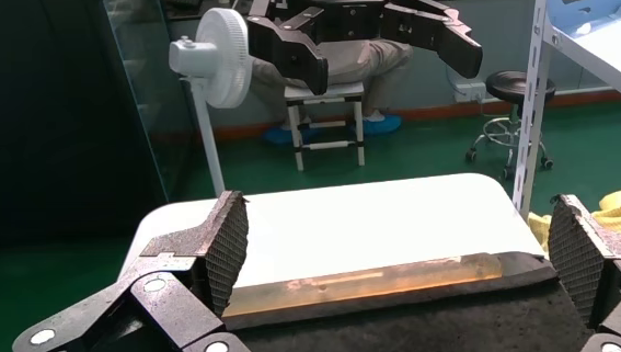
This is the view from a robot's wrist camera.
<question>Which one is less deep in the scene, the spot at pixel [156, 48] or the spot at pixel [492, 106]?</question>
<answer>spot at pixel [156, 48]</answer>
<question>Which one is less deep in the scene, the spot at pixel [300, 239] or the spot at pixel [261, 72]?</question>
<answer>spot at pixel [300, 239]</answer>
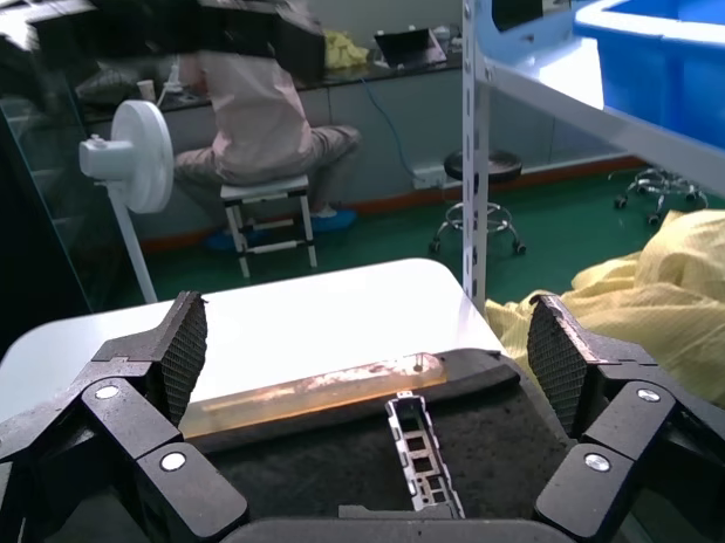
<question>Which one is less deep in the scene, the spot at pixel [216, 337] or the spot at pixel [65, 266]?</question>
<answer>spot at pixel [216, 337]</answer>
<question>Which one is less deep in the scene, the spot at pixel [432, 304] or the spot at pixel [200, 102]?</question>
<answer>spot at pixel [432, 304]</answer>
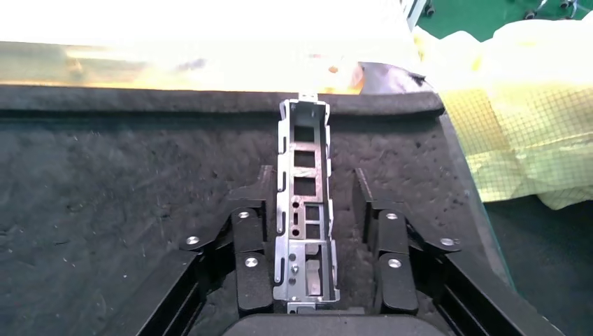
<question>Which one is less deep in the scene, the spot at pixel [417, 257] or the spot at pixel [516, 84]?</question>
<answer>spot at pixel [417, 257]</answer>
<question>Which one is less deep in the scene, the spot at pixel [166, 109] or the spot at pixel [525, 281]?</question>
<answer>spot at pixel [166, 109]</answer>
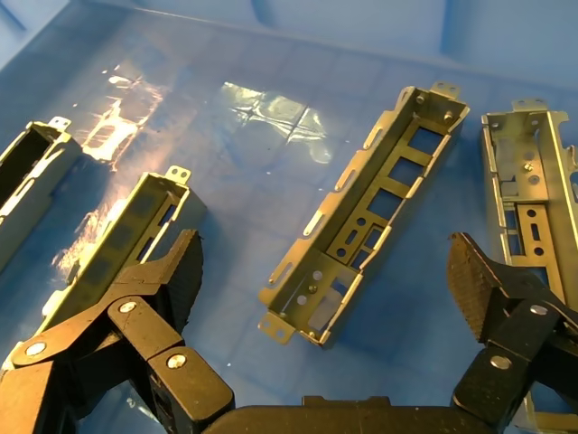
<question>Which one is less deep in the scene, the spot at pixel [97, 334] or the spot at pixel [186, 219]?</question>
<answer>spot at pixel [97, 334]</answer>
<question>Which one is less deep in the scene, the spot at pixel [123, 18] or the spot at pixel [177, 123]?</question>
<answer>spot at pixel [177, 123]</answer>
